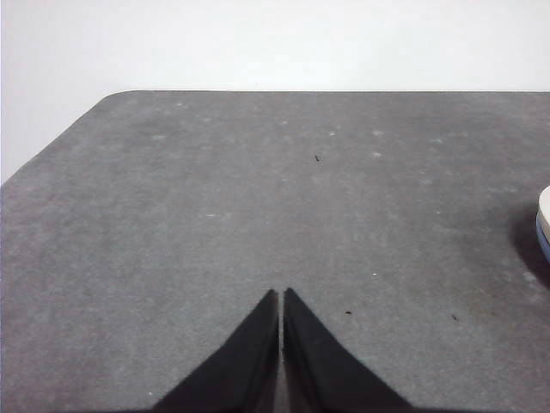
Guess how far point (x=291, y=367) is from the lens.
Options: 5.3 cm | 10.4 cm | 20.3 cm
-> 10.4 cm
Which of these is closer to the viewer: point (x=296, y=198) or point (x=50, y=79)?
Options: point (x=50, y=79) | point (x=296, y=198)
-> point (x=296, y=198)
Tell me the distance from the viewpoint to point (x=261, y=284).
Options: 29.3 cm | 50.3 cm | 86.5 cm | 148.7 cm
-> 29.3 cm
Along the viewing direction, how far away is point (x=33, y=295)?
Options: 13.8 cm | 28.0 cm | 56.7 cm
-> 28.0 cm
distance camera point (x=360, y=102)
Options: 19.5 cm | 35.8 cm | 65.7 cm | 120.7 cm
-> 65.7 cm
how far away is point (x=295, y=199) from the camera in this shot
Options: 39.5 cm | 56.6 cm | 27.6 cm
-> 39.5 cm
